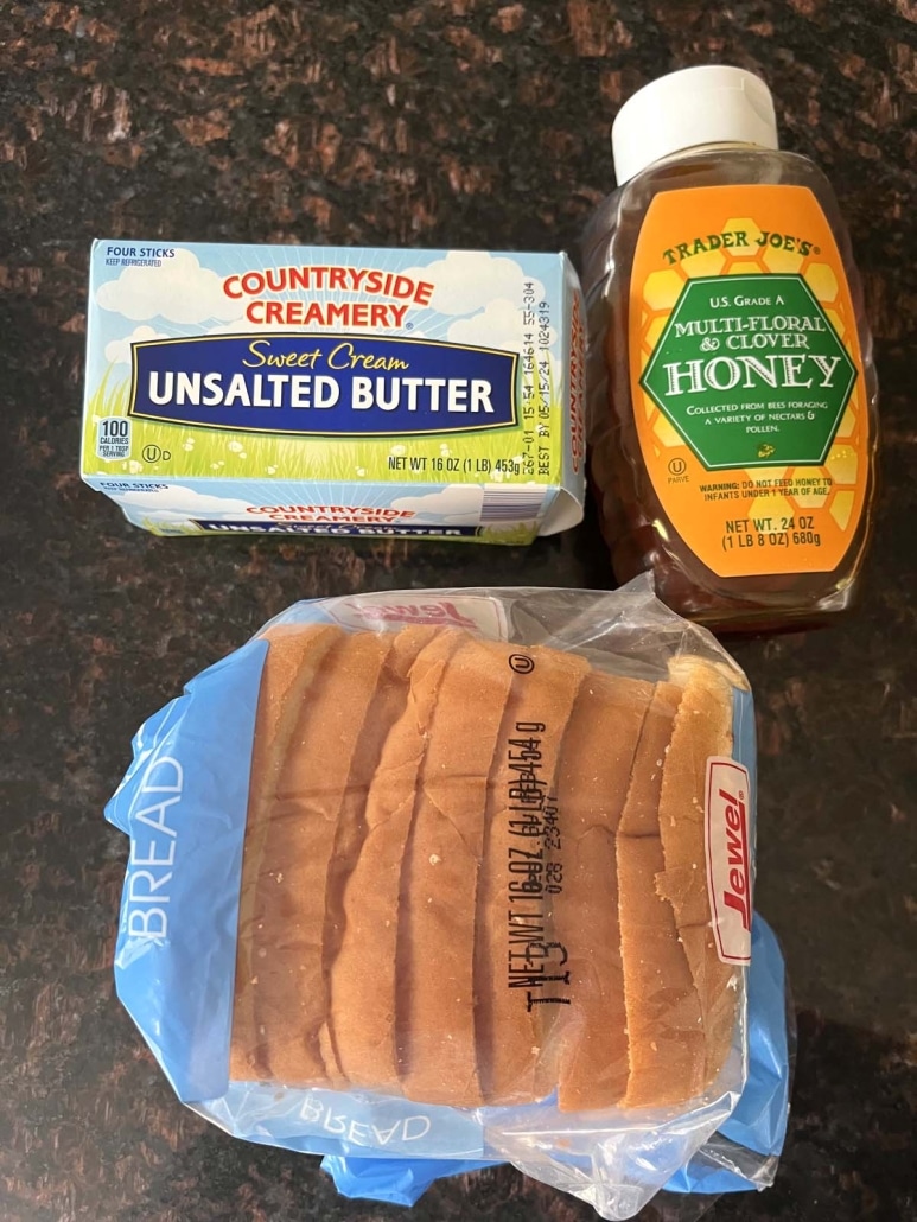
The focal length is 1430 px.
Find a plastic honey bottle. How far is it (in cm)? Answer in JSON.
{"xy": [725, 364], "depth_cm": 38.2}
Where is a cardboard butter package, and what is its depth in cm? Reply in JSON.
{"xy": [333, 390], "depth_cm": 37.5}
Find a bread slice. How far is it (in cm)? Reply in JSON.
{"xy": [450, 880], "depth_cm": 32.6}
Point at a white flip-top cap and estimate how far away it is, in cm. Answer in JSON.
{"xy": [692, 116], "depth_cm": 38.8}
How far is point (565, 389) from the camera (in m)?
0.38
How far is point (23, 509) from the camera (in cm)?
43.3
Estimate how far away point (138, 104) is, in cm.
45.0
